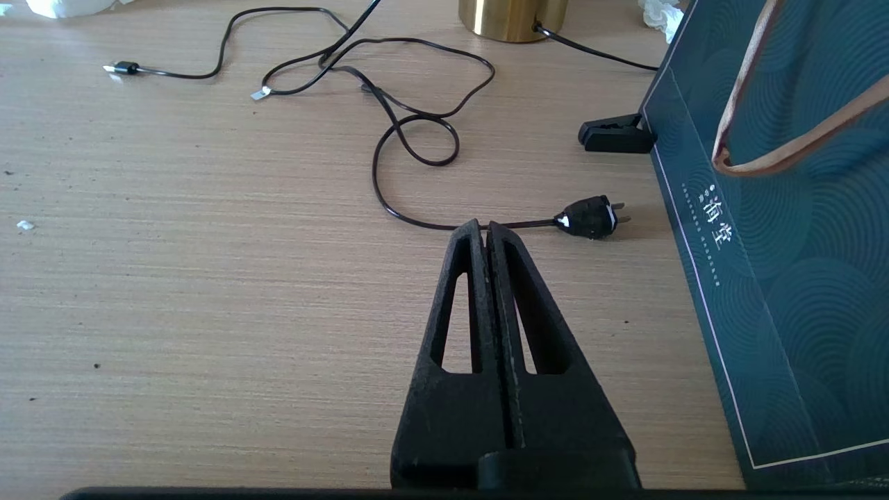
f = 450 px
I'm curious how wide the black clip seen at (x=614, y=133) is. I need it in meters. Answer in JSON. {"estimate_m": 0.03}
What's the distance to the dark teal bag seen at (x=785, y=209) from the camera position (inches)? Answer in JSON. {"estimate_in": 10}
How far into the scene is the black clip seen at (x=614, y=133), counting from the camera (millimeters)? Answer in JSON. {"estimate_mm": 420}
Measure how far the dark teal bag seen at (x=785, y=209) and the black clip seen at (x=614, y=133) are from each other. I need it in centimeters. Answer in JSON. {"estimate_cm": 19}
